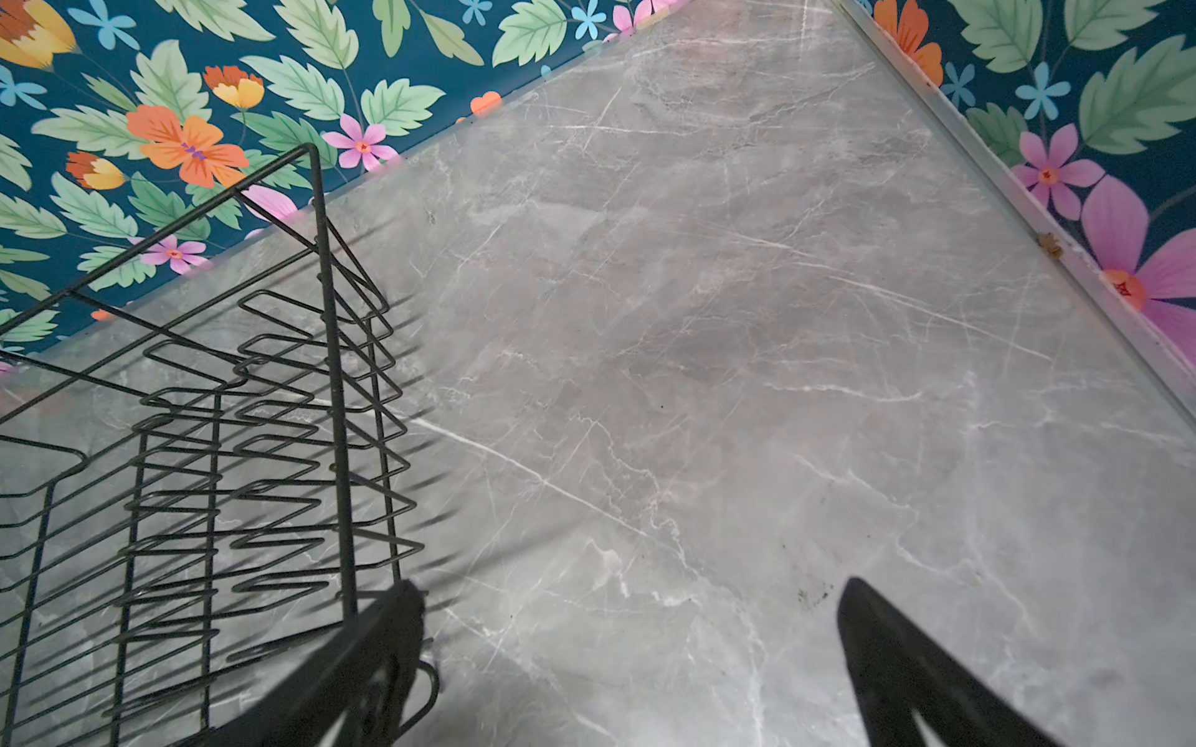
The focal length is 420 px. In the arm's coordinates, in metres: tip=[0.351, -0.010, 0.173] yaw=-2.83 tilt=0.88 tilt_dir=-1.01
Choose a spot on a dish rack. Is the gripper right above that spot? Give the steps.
Dish rack: pixel (201, 548)
Going straight down, the gripper lands at: (700, 566)
Gap right in the image ≈ -0.392 m
Gap up in the image ≈ 0.003 m
Image right, in the arm's axes = (cos(yaw), sin(yaw)) = (cos(-2.83), sin(-2.83)) = (-0.952, -0.307)
Image up, in the arm's axes = (-sin(yaw), cos(yaw)) = (0.307, -0.952)
Move = gap right * image right + gap up * image up = -0.392 * (-0.952, -0.307) + 0.003 * (0.307, -0.952) = (0.374, 0.117) m
Goal = tip + move = (0.351, -0.010) + (0.374, 0.117) = (0.725, 0.107) m
Length of the move = sqrt(0.374^2 + 0.117^2) = 0.392 m
Lined up (within 0.02 m)? 0.392 >= 0.02, so no
